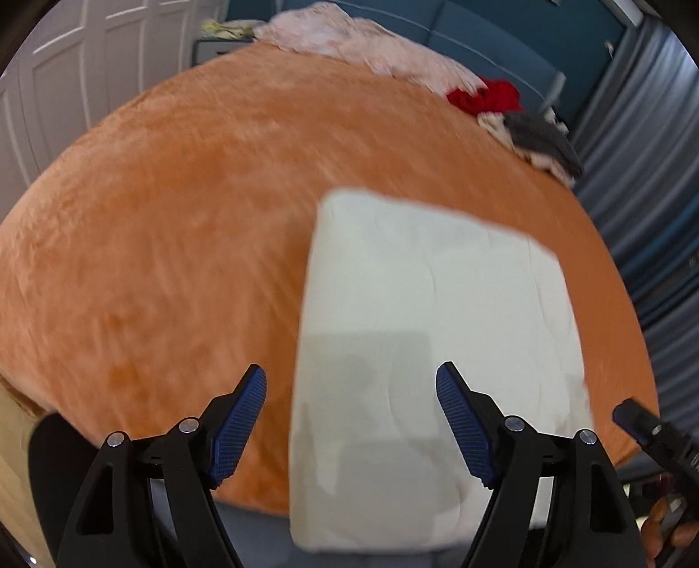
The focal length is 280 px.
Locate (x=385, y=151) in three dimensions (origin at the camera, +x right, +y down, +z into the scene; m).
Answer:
(0.070, -0.263, 0.509)

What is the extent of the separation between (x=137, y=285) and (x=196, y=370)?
0.113 metres

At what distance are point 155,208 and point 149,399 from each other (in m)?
0.232

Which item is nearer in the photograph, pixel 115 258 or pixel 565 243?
pixel 115 258

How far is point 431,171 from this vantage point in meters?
0.520

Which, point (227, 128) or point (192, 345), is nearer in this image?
point (192, 345)

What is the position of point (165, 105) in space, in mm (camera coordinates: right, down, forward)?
(-409, -404, 427)

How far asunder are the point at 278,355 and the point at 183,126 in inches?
18.29

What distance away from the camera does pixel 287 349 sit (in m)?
0.241

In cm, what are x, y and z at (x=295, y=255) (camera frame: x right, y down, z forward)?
(-5.9, -3.2, 30.4)

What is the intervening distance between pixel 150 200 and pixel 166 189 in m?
0.028

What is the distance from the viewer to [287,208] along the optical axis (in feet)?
1.129

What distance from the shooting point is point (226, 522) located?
165 millimetres

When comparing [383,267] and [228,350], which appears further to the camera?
[228,350]

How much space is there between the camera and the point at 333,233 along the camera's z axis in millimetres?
220

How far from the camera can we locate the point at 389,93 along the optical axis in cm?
82.5

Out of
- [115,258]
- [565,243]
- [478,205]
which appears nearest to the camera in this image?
[115,258]

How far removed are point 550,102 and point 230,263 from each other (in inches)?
87.04

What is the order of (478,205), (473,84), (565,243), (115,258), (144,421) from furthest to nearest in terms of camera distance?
(473,84) → (565,243) → (478,205) → (115,258) → (144,421)

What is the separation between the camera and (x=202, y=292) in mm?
245

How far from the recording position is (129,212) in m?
0.265

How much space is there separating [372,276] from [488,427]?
0.133 m

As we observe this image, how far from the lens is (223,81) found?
0.560 m
